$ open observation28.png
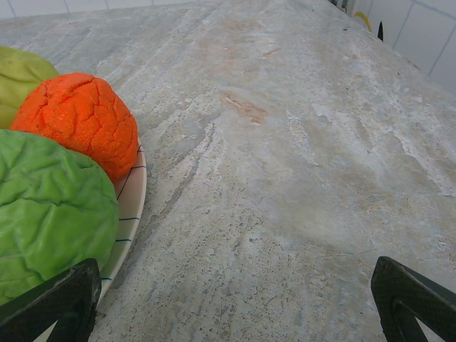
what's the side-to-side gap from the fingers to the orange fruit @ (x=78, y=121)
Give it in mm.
Centering the tool tip on the orange fruit @ (x=78, y=121) calls for a sideways translation of 73mm left.

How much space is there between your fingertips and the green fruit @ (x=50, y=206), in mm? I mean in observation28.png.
Distance from the claw tips to the green fruit @ (x=50, y=206) is estimated at 65mm.

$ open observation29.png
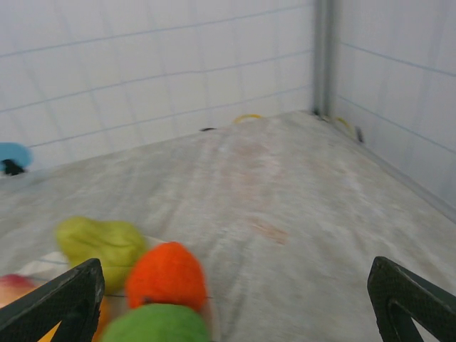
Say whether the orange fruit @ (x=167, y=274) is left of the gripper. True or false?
True.

